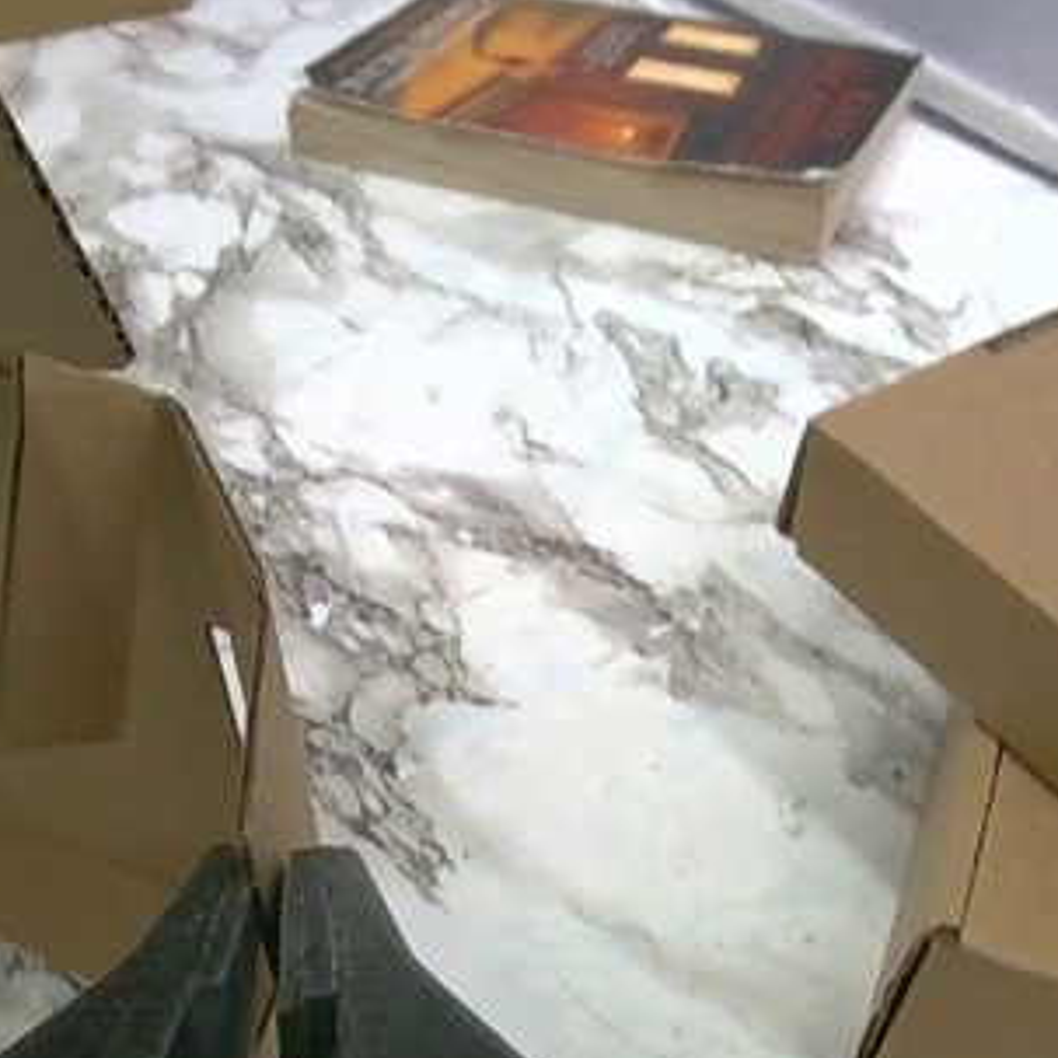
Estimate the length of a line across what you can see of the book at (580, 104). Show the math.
Real size ≈ 20.4 cm
Opposite edges: (325, 56), (874, 161)
Apparent size = √((874 − 325)² + (161 − 56)²) = 559 px
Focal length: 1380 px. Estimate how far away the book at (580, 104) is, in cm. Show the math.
Distance = focal length × real size / apparent size = 1380 × 20.4 / 559 = 50.4 cm
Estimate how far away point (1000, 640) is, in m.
0.229
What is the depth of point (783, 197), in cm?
43.3
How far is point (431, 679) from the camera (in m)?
0.342
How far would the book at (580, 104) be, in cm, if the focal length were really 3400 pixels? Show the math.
Distance = focal length × real size / apparent size = 3400 × 20.4 / 559 = 124.1 cm
